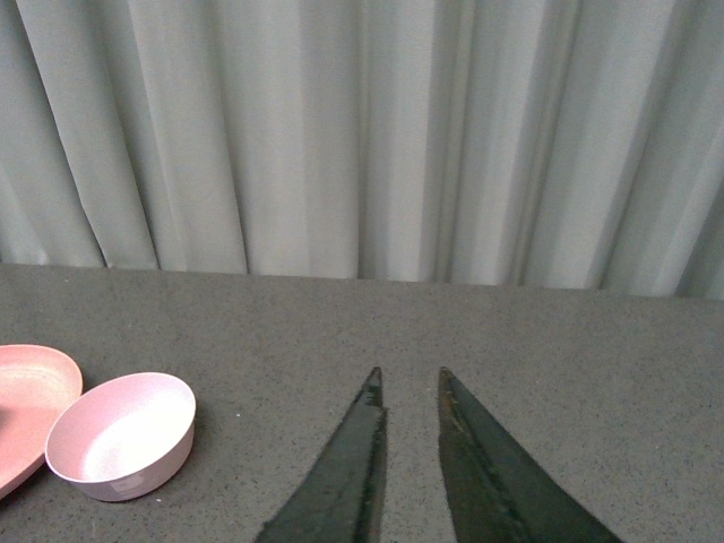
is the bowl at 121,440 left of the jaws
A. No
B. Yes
B. Yes

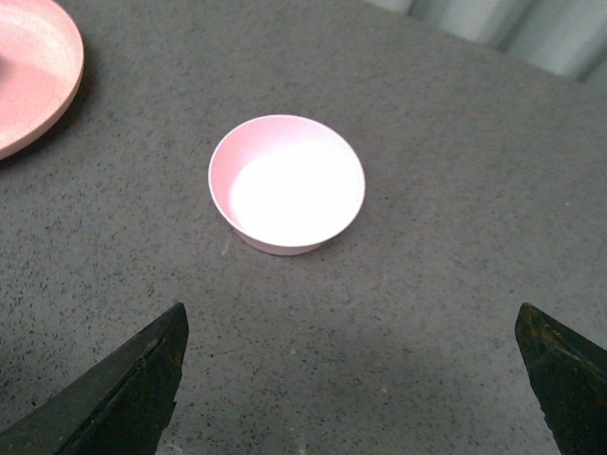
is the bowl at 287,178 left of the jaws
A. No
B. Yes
B. Yes

